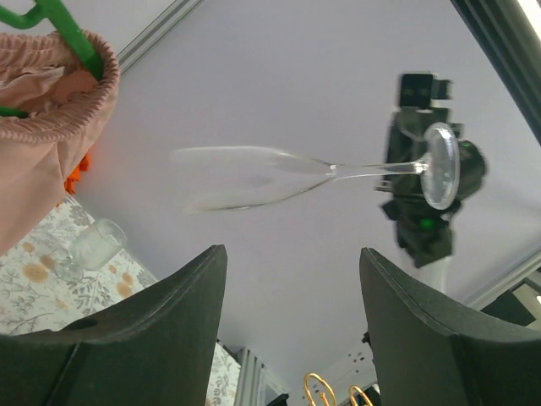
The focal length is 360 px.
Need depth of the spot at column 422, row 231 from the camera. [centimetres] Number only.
47.1
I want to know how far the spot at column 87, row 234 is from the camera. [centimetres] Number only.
65.9
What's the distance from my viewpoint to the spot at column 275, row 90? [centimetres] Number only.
86.9
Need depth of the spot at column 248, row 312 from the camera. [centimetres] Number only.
99.8
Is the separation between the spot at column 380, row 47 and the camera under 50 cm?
nope
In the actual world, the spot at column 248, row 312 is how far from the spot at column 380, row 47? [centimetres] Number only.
75.4
